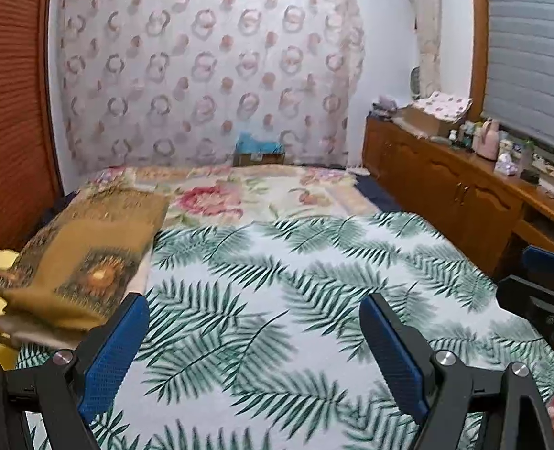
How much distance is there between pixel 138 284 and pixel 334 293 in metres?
0.252

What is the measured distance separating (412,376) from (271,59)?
2.100 meters

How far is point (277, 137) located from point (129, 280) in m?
1.896

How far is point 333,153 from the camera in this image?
86.99 inches

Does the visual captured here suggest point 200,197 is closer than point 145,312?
No

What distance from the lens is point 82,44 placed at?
1.424 m

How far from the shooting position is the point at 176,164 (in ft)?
6.622

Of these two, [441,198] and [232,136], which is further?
[232,136]

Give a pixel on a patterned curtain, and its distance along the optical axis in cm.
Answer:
[213, 66], 175.7 cm

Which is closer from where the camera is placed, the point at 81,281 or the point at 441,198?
the point at 81,281

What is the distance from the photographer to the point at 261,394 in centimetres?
24.8

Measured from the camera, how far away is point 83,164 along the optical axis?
72.37 inches

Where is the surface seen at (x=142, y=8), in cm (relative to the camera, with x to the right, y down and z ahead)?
(-86.1, -144.1, 142.9)

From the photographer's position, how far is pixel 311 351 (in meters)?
0.298

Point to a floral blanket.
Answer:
(252, 195)

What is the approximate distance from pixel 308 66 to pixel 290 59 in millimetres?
137

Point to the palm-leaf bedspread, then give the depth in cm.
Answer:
[285,291], 37.8 cm

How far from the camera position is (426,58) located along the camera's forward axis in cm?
169.7

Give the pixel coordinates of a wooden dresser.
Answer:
[462, 191]

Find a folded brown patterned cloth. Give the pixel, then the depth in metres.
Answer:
[84, 262], 0.309 metres

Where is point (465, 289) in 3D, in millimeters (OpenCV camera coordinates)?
(295, 100, 385)

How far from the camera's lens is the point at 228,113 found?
193.6cm
